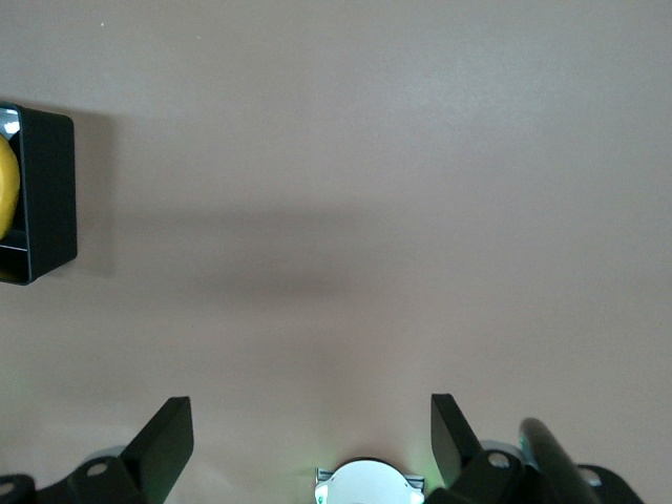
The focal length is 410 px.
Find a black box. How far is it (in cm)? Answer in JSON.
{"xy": [40, 242], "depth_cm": 55.6}
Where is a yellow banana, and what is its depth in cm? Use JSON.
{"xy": [11, 175], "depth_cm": 54.4}
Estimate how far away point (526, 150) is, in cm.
53.9
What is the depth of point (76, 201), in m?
0.625
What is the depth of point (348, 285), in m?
0.614
